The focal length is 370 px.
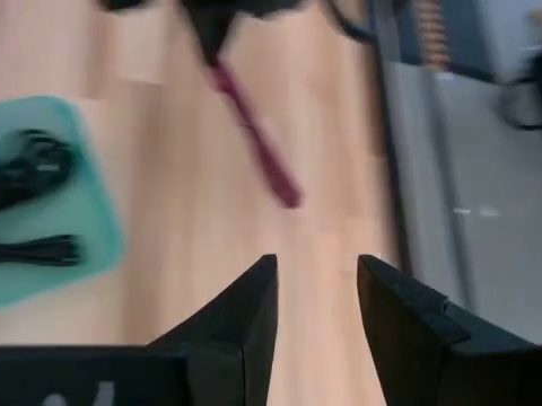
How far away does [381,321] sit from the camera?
0.085 meters

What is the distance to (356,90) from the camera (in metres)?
0.445

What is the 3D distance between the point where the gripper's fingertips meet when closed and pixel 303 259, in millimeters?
257

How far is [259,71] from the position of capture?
1.317ft

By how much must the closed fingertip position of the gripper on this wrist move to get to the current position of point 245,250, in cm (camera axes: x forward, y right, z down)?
(23.6, -3.9, 2.6)

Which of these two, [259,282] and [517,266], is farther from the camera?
[517,266]

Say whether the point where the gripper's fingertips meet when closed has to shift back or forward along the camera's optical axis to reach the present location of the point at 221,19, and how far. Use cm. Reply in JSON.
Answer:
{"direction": "forward", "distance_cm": 17.2}

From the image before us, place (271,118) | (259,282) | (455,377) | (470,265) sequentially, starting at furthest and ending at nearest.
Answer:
1. (470,265)
2. (271,118)
3. (259,282)
4. (455,377)

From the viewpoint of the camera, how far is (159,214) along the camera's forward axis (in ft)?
1.067

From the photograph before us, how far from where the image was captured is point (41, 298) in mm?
278

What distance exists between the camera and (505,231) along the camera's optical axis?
65.98 inches

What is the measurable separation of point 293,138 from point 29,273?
26.4cm

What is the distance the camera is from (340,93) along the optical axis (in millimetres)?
435

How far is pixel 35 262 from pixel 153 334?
0.103 meters

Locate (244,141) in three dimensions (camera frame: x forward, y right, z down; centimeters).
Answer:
(37.3, -2.6, -6.2)

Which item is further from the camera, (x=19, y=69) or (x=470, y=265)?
(x=470, y=265)

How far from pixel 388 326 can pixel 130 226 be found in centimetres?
27.5

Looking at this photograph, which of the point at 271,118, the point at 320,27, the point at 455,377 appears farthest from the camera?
the point at 320,27

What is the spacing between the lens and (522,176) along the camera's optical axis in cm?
182.5

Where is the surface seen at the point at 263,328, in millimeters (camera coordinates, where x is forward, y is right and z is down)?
(75, -1, 26)

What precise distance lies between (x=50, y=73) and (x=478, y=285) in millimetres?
1696

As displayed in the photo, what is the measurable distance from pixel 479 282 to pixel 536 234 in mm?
513

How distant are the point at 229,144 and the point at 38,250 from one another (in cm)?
18.4

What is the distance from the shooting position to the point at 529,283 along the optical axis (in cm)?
164.8

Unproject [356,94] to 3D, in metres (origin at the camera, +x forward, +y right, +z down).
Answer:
(0.443, 0.105, -0.134)

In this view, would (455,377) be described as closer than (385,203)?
Yes

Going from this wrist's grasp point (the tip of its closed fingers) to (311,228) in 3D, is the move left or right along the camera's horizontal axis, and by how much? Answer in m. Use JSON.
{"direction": "right", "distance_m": 0.026}
